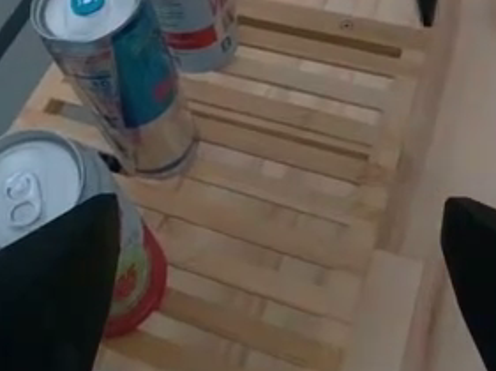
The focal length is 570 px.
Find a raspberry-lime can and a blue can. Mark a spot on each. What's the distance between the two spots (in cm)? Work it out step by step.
Raspberry-lime can: at (34, 174), depth: about 22.3 cm
Blue can: at (92, 9), depth: about 24.8 cm
Offset in the image plane: about 7.1 cm
Depth offset = 24.8 - 22.3 = 2.5 cm
Straight-line distance = sqrt(offset in the image plane^2 + depth offset^2) = sqrt(7.1^2 + 2.5^2) = 7.5 cm
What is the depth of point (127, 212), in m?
0.246
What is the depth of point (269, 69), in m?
0.379
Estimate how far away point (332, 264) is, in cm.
31.0
